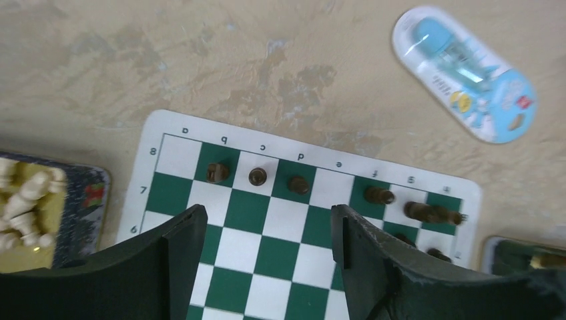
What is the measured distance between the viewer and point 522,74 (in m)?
0.29

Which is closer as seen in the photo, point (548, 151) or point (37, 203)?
point (37, 203)

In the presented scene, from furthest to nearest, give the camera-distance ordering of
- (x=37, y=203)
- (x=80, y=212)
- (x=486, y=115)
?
(x=486, y=115)
(x=37, y=203)
(x=80, y=212)

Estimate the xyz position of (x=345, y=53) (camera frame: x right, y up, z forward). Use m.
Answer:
(0.058, 0.108, 0.283)

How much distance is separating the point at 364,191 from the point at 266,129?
0.11 metres

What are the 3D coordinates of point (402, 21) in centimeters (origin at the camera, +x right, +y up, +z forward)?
(11.5, 14.1, 28.4)

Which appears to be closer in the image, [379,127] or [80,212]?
[80,212]

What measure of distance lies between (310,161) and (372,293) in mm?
191

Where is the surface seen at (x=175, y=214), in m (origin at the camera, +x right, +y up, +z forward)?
(-0.104, -0.048, 0.266)

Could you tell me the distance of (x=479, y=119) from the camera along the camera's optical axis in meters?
0.28

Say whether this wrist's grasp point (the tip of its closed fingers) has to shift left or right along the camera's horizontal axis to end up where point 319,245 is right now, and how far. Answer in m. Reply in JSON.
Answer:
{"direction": "right", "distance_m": 0.038}

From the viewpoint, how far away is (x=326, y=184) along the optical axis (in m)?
0.28

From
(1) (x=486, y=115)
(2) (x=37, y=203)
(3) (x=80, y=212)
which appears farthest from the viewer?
(1) (x=486, y=115)

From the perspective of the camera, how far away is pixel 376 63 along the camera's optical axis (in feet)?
0.93

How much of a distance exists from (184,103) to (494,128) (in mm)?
307

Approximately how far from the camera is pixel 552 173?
0.29 metres

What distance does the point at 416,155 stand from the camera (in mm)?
282

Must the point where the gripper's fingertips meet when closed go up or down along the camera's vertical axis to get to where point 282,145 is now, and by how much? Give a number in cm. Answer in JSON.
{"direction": "up", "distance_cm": 4.2}

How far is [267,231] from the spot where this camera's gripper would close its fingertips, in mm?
128

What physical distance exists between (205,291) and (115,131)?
171 millimetres

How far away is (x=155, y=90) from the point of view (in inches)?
10.66

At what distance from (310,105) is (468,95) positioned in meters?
0.16

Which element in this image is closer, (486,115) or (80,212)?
(80,212)

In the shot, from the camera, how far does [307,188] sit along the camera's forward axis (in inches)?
10.48

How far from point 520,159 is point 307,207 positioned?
0.22m

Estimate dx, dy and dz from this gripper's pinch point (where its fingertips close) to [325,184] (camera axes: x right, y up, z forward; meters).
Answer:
(0.044, 0.004, 0.127)

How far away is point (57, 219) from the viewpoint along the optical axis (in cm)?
25.7
